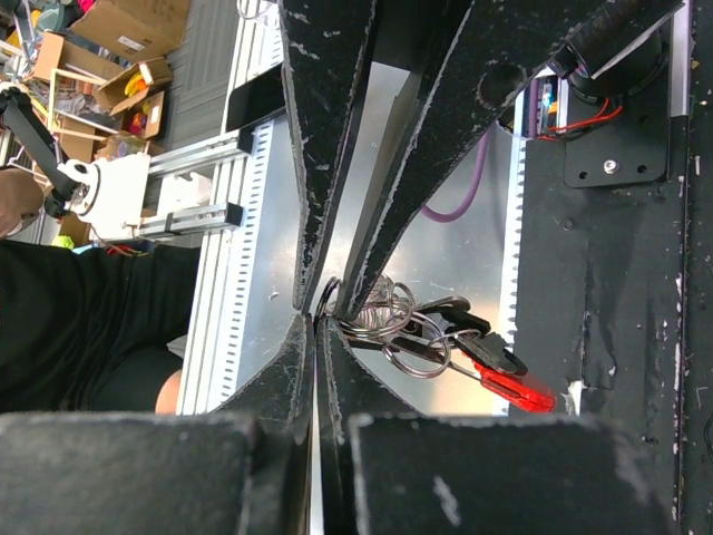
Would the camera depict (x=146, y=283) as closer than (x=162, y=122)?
Yes

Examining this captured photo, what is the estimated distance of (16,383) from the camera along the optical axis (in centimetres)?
85.0

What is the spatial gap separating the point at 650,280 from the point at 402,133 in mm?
328

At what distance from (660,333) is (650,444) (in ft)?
0.253

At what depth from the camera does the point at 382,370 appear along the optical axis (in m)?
0.487

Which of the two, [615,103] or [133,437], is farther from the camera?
[615,103]

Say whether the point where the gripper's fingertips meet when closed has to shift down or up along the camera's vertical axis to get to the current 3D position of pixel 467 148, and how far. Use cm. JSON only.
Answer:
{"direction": "up", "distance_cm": 4.3}

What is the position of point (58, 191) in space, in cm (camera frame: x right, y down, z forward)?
(-49.9, -12.8, 76.5)

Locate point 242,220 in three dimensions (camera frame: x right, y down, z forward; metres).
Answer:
(-0.162, -0.067, 0.666)

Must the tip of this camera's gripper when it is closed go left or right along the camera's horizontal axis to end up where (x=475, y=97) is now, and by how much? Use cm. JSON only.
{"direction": "right", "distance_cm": 3.5}

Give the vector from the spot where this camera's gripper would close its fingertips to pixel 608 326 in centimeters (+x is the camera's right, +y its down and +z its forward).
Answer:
(20.2, 2.6, 22.5)

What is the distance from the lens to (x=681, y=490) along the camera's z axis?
334mm

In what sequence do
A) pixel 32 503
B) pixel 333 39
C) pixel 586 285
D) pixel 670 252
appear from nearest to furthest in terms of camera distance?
1. pixel 32 503
2. pixel 333 39
3. pixel 670 252
4. pixel 586 285

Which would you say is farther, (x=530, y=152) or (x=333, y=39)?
(x=530, y=152)

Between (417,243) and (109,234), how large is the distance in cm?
58.2

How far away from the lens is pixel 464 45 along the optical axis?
0.278 feet

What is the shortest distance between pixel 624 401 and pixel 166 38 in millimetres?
2807

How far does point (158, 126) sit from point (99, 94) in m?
0.454

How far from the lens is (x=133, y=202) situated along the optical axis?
2.607 feet

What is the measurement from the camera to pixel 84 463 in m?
0.031

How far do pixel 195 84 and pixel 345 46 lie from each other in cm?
258.2

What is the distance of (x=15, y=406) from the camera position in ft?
2.857

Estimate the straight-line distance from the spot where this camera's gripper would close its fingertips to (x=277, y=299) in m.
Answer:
0.457

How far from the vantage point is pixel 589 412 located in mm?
370

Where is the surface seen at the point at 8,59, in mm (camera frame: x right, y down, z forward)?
(-2229, -1333, 2893)

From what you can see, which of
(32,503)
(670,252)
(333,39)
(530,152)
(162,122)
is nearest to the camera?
(32,503)

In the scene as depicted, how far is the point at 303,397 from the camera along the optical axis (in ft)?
0.277
